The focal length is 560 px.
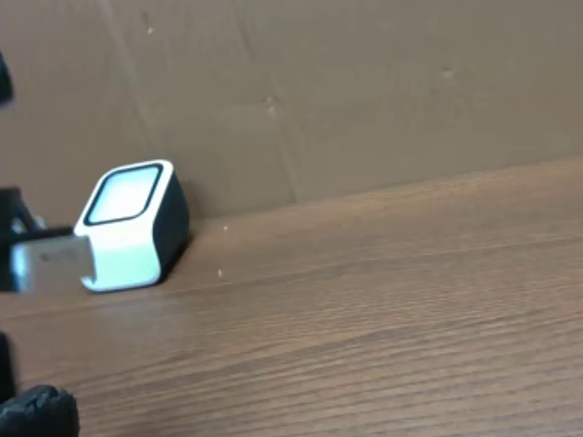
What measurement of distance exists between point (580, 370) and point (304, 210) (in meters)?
0.373

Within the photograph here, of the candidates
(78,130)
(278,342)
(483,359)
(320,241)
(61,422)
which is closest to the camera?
(61,422)

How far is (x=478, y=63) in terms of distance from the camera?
0.557 m

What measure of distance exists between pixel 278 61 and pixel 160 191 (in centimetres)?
18.2

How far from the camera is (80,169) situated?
0.714m

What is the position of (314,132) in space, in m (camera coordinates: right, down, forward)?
(0.028, -0.096, 0.629)

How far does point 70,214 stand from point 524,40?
57.7cm

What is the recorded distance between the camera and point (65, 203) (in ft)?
2.436

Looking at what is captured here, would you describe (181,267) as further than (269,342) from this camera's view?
Yes

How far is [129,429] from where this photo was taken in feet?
1.296

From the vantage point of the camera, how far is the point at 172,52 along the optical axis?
62.1 cm

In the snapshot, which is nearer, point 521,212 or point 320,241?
point 521,212

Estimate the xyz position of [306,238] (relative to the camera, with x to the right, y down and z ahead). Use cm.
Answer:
(1.7, 2.0, 57.7)

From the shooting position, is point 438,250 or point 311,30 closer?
point 438,250

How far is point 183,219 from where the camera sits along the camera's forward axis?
2.081ft

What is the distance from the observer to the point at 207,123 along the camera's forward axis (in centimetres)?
65.0

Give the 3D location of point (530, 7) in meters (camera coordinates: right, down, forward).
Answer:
(0.234, -0.207, 0.522)

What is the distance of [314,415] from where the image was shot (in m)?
0.355

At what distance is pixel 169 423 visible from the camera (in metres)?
0.388

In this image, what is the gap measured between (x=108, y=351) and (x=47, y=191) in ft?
1.056

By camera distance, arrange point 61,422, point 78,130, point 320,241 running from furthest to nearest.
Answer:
1. point 78,130
2. point 320,241
3. point 61,422

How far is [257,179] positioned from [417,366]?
358mm

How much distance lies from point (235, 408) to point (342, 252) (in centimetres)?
19.5
